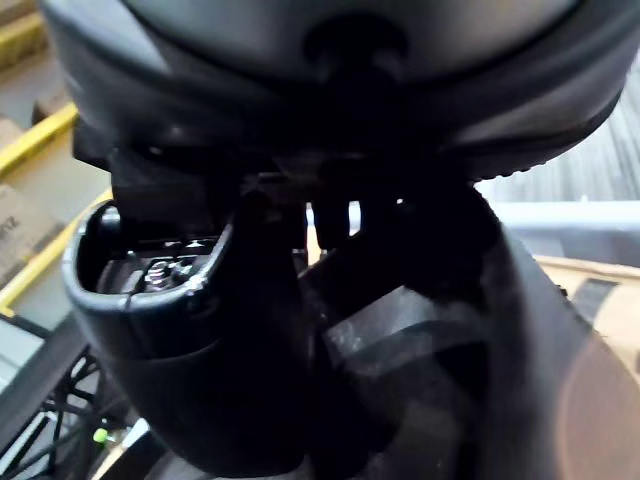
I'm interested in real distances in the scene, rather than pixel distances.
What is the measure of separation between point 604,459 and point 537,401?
0.02m

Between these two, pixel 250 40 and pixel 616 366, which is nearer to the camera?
pixel 250 40

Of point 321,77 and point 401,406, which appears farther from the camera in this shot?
point 401,406

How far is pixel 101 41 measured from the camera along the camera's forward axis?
0.137ft

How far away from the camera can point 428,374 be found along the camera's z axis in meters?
0.07

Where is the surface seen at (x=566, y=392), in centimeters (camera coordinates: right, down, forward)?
(5.3, 3.3, 6.6)

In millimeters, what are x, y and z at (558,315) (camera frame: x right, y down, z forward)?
(53, 16, 69)

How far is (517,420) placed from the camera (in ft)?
0.22

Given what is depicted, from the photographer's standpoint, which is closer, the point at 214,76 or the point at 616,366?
the point at 214,76

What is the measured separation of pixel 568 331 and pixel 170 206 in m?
0.09

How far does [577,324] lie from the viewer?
7.1 cm

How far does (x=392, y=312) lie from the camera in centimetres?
7.5

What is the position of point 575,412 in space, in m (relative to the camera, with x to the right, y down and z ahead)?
(0.056, 0.038, 0.067)

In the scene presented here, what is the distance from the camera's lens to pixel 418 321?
0.07m

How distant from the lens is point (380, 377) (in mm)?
71

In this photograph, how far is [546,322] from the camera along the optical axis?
0.218ft

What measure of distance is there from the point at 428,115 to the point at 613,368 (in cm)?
7.3

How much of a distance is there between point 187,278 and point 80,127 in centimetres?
4.5

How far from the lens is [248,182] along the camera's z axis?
0.199 feet
